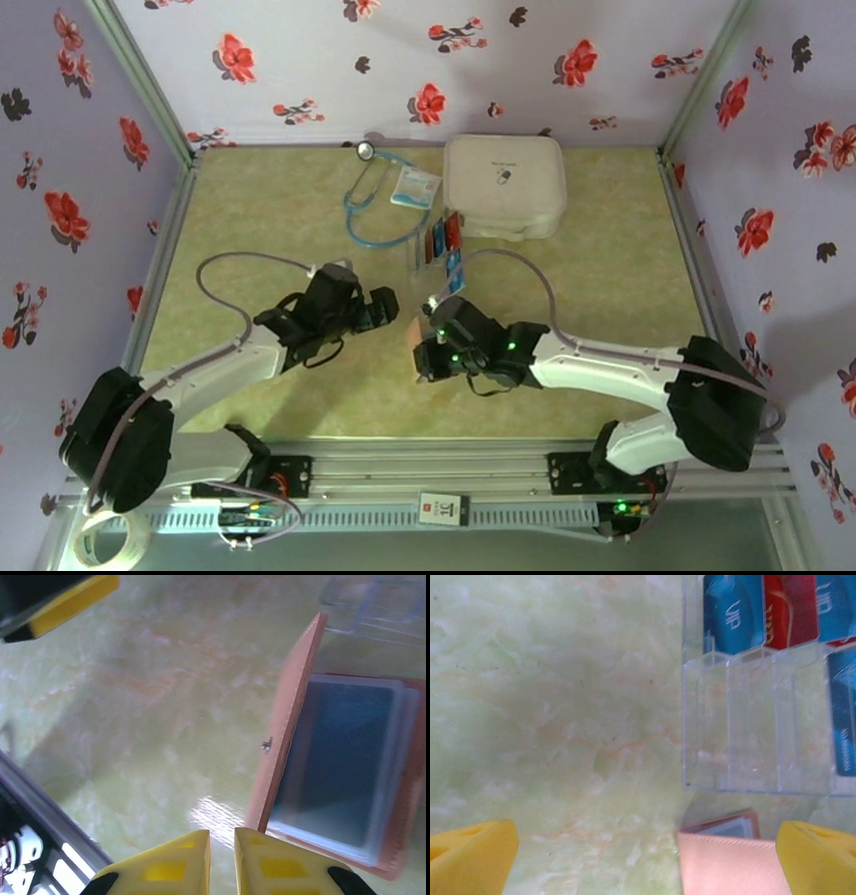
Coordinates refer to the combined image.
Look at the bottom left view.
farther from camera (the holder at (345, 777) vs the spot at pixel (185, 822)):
spot at pixel (185, 822)
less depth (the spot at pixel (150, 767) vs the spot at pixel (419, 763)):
spot at pixel (419, 763)
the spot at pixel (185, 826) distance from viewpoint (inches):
7.9
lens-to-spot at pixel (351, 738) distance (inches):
5.8
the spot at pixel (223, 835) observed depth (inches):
7.3
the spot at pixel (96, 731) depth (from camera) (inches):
10.1
